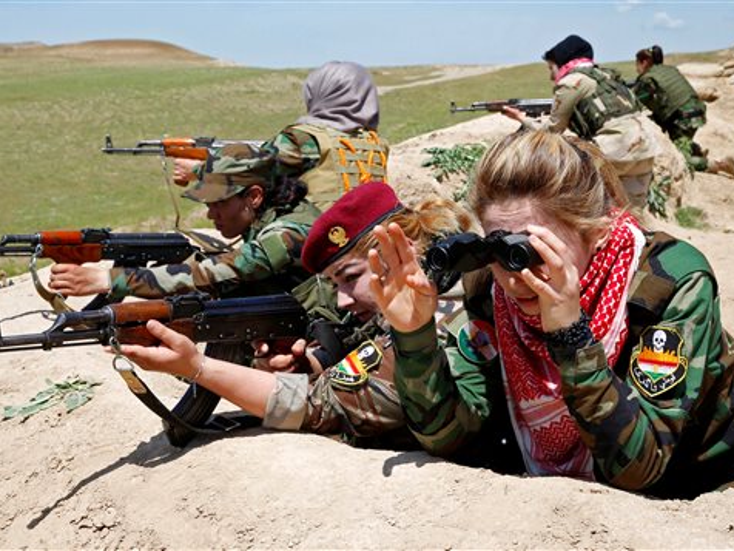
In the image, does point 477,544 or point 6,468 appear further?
point 6,468

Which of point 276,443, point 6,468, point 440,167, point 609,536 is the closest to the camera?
point 609,536

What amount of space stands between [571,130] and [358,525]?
741cm

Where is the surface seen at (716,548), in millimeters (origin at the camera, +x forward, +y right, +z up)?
(2285, 835, -652)

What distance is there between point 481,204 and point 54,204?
50.1 feet

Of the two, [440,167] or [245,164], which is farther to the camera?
[440,167]

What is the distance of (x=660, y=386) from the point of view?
7.71 ft

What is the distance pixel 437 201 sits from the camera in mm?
3150

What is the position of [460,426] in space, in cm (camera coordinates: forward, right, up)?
(273, 27, -43)

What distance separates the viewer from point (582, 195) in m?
2.37

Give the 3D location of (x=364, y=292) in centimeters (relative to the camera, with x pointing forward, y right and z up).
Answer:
(327, -1, -6)

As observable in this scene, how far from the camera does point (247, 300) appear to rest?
11.9ft

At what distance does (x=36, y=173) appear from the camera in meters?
19.8

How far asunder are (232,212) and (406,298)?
2.46m

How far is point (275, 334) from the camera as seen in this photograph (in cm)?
369

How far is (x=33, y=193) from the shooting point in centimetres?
1782

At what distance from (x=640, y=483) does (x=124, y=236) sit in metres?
3.60

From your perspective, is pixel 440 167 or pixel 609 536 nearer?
pixel 609 536

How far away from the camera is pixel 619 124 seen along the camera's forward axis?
8861mm

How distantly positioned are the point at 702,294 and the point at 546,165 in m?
0.50

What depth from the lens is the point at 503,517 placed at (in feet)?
8.24

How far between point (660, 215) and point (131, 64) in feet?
150

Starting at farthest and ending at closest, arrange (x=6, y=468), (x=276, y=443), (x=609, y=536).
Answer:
(x=6, y=468) → (x=276, y=443) → (x=609, y=536)
